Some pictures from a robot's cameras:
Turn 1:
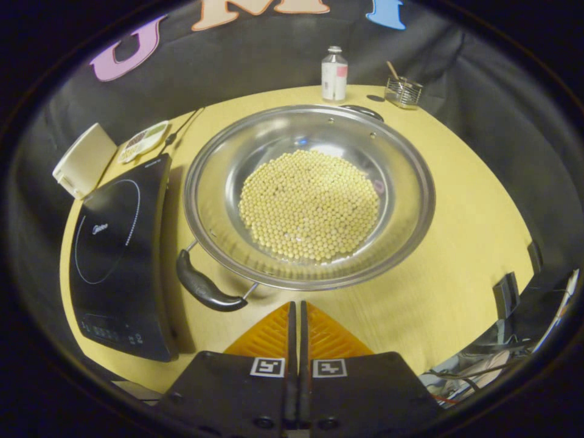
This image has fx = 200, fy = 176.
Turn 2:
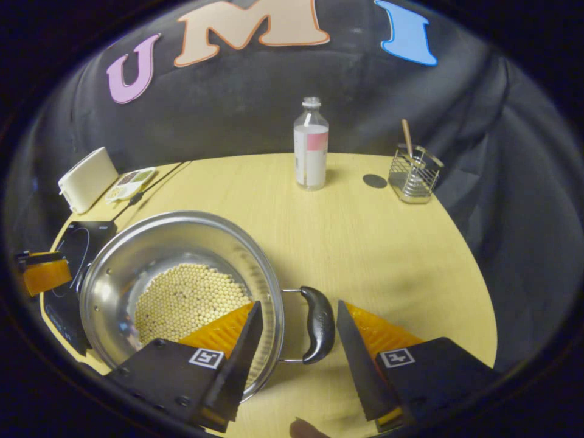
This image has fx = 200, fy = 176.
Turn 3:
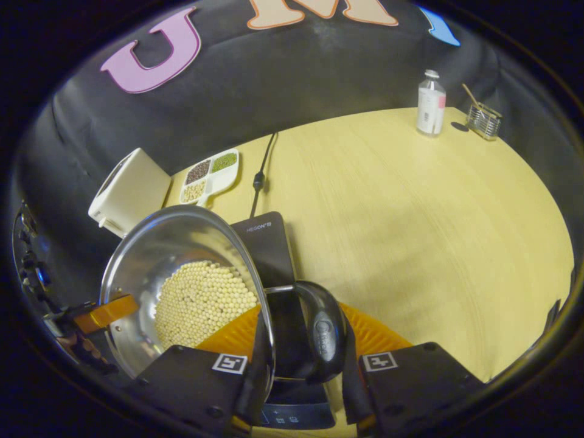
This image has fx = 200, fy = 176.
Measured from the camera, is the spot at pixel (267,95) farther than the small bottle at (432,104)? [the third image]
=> Yes
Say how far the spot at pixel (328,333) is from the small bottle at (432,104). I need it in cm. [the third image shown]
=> ~45.8 cm
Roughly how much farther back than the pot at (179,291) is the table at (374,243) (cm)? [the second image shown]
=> ~4.9 cm
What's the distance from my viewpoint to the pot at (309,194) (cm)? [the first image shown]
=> ~25.7 cm
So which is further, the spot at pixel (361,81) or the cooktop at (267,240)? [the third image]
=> The spot at pixel (361,81)
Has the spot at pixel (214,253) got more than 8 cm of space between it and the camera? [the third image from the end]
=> Yes
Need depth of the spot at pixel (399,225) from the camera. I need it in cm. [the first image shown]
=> ~18.6 cm
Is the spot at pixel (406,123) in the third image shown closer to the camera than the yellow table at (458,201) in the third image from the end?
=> No
